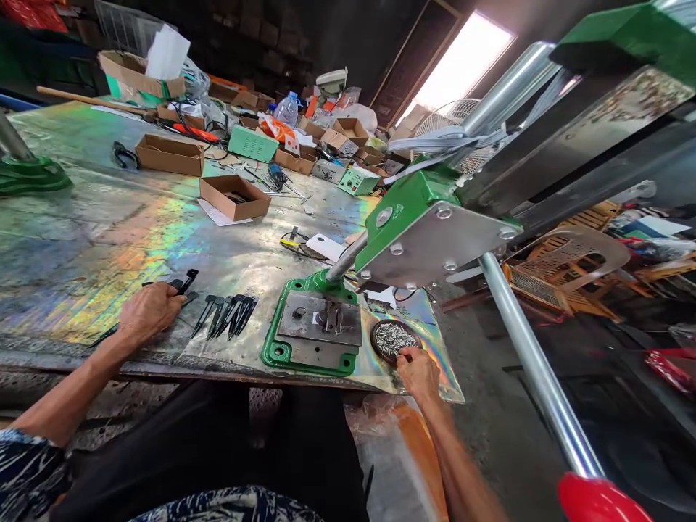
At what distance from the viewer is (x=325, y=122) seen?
1151mm

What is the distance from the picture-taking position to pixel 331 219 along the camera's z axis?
2.488ft

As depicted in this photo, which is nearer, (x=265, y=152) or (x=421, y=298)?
(x=421, y=298)

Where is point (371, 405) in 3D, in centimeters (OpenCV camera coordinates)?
(6.0, 52.7, 63.5)

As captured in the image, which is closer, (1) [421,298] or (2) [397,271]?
(2) [397,271]

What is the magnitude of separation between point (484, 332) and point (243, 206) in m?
1.82

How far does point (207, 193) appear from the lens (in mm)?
548

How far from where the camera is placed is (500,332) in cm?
164.1

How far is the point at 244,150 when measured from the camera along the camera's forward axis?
0.79 metres

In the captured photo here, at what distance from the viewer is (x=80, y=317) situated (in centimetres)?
28.9

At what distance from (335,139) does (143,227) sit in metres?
1.04

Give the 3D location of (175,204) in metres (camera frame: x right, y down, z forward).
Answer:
(-0.423, -0.186, 0.514)

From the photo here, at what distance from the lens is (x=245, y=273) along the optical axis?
0.46 m

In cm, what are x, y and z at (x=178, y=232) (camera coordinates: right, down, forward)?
(-37.3, -8.4, 46.1)

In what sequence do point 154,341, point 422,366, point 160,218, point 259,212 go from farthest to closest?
point 259,212
point 160,218
point 422,366
point 154,341

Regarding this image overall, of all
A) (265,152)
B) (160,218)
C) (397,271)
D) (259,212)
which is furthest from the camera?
(265,152)

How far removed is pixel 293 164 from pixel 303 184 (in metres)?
0.12

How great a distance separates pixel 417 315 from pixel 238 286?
440 mm

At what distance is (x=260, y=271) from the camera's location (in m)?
0.48

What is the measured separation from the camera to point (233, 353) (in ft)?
1.15

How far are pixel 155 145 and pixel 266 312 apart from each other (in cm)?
69.1

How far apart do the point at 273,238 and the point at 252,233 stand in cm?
5.4
